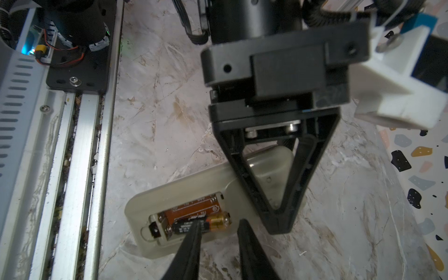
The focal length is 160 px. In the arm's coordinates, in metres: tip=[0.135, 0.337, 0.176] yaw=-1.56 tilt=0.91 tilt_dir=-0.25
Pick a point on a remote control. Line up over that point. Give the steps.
Remote control: at (194, 191)
Where the gripper would land: (211, 225)
Gap right in the picture ≈ -0.013 m
Gap up in the picture ≈ 0.020 m
Picture right, in the arm's axes = (cos(yaw), sin(yaw)) = (cos(-1.56), sin(-1.56)) = (0.011, -1.000)
Picture up, in the arm's axes = (-sin(yaw), cos(yaw)) = (1.000, 0.011)
Move = gap right * picture right + gap up * picture up = -0.013 * (0.011, -1.000) + 0.020 * (1.000, 0.011) = (0.020, 0.013) m
Target = tip + move = (0.135, 0.337) + (0.020, 0.013) = (0.155, 0.350) m
Length of the move = sqrt(0.020^2 + 0.013^2) = 0.024 m
Lined up before moving (within 0.02 m)? 0.024 >= 0.02, so no
